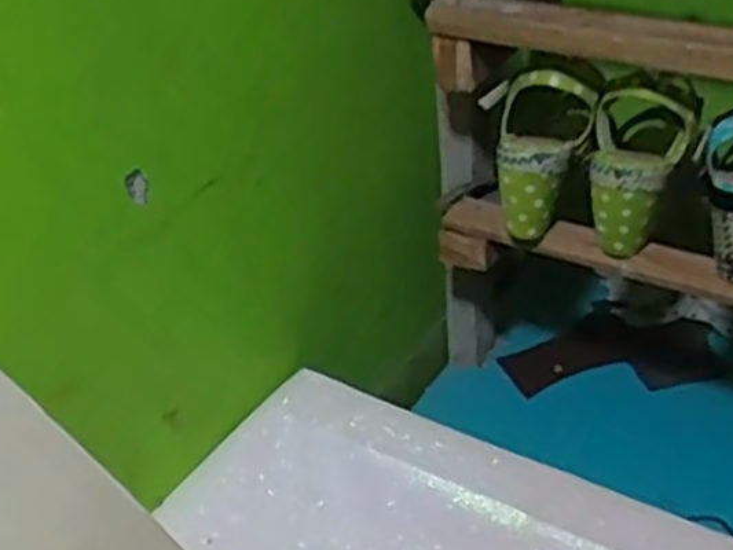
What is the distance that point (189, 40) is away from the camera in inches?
27.47

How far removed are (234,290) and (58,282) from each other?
20.3cm

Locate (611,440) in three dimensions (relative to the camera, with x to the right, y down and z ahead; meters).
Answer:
(0.259, 0.176, 1.028)

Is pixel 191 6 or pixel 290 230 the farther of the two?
pixel 290 230

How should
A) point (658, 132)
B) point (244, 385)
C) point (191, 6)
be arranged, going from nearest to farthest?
point (191, 6) → point (244, 385) → point (658, 132)

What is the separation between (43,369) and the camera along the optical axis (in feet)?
2.108

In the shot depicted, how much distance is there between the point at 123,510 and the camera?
1.957 ft

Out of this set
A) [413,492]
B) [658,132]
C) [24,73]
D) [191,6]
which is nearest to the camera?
[24,73]

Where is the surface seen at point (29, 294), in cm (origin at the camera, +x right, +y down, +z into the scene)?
(-21.8, 1.3, 62.7)

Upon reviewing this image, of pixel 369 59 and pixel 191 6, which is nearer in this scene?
pixel 191 6

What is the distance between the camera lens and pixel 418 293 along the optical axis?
106.1 centimetres

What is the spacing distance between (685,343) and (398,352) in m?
0.356

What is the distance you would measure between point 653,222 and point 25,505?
1.808ft

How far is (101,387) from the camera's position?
69.4cm

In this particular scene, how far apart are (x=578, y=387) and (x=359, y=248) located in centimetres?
29.6

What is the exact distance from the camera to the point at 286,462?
2.678 feet

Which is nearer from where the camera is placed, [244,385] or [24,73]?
[24,73]

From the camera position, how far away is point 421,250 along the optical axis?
1044 mm

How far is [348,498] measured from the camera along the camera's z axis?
780 mm

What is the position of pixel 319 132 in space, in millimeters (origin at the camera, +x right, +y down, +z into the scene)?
(-43, -130, 905)

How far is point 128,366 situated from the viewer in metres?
0.724

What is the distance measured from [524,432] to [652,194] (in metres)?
0.351

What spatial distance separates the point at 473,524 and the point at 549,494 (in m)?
0.067
